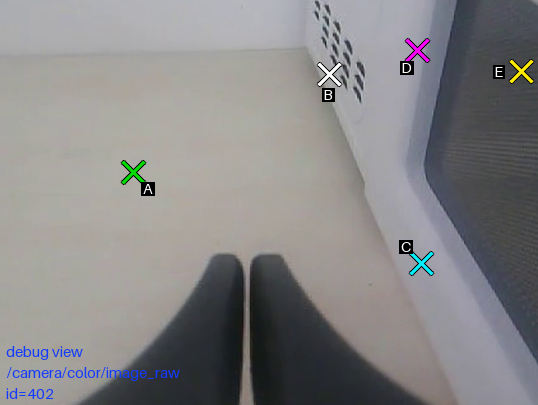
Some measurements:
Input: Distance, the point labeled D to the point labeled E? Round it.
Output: About 4in
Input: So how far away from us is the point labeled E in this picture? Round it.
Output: About 10in
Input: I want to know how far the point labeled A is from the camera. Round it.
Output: About 19in
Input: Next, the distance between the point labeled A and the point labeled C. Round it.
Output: About 9in
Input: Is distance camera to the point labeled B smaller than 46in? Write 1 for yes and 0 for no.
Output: 1
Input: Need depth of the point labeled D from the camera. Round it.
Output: About 13in
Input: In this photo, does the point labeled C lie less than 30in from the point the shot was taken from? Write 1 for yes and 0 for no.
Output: 1
